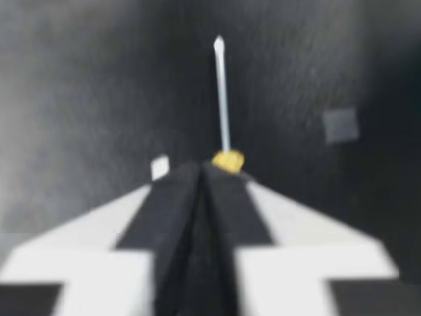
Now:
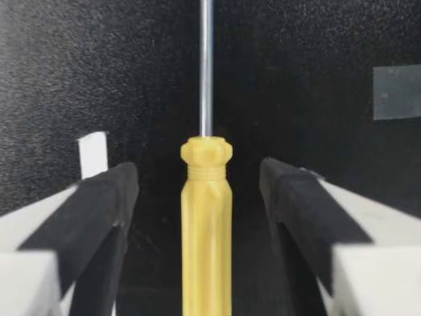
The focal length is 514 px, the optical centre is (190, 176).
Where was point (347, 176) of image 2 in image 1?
[316, 177]
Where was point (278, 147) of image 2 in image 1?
[271, 160]
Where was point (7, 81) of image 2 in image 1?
[112, 130]
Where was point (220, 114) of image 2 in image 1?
[235, 142]
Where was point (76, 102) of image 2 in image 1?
[151, 140]
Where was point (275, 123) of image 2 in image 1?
[268, 147]
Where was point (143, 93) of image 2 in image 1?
[189, 133]
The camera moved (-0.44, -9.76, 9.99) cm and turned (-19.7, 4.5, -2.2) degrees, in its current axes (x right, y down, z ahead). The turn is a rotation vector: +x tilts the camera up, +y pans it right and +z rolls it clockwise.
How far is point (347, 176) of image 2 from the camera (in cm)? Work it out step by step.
Same point in image 1: (316, 177)
Lens distortion: small
Without the rotation = (316, 177) rotated by (19.7, -4.5, 2.2) degrees = (283, -1)
Shift in y = -1 - 176 = -177 px
Pixels from centre = -1 - 176 = -177 px
Depth = (focal length × move down - pixels from centre × move ahead) / shift = (514 × (-9.76) - (-177) × 9.99) / (-177) = (-5016.64 - (-1768.23)) / (-177) = -3248.41 / (-177) = 18.4 cm
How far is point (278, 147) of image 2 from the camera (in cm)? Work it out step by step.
Same point in image 1: (271, 160)
Lens distortion: small
Without the rotation = (271, 160) rotated by (19.7, -4.5, 2.2) degrees = (238, -23)
Shift in y = -23 - 147 = -170 px
Pixels from centre = -23 - 176 = -199 px
Depth = (focal length × move down - pixels from centre × move ahead) / shift = (514 × (-9.76) - (-199) × 9.99) / (-170) = (-5016.64 - (-1988.01)) / (-170) = -3028.63 / (-170) = 17.8 cm
